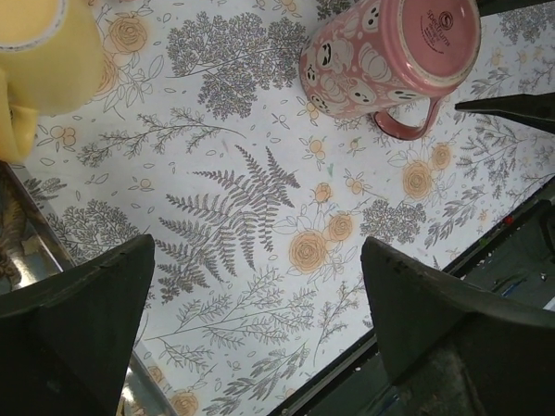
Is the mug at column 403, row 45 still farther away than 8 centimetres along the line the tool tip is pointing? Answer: yes
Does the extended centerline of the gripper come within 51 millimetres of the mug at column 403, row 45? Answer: no
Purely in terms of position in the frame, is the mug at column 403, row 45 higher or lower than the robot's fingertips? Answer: higher
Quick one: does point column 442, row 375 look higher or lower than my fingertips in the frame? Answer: lower
